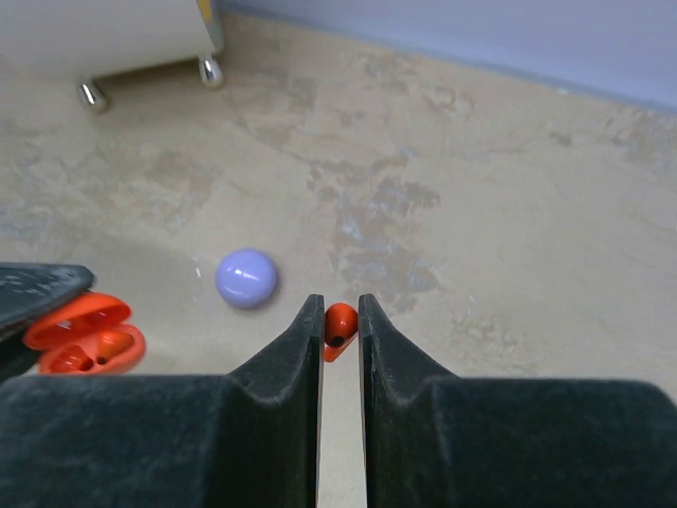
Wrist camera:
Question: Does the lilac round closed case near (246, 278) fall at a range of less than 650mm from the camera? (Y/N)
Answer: Y.

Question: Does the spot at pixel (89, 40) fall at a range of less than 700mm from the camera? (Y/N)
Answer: Y.

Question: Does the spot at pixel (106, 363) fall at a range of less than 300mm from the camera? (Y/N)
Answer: Y.

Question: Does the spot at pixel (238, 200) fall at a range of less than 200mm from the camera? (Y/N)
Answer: N.

